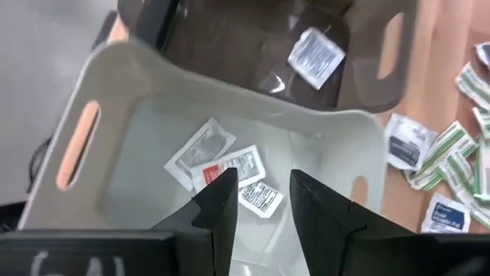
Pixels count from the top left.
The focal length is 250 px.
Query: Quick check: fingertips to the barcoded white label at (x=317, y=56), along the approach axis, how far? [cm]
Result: 16.4
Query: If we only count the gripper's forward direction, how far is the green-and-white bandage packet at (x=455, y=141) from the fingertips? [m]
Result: 0.144
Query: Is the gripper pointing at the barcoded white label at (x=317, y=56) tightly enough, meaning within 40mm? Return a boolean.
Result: false
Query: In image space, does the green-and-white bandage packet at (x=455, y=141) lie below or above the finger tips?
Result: above
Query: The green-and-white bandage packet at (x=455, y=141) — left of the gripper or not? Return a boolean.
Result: false
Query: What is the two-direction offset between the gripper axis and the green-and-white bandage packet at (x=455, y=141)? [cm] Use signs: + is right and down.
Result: 20.7, 3.3
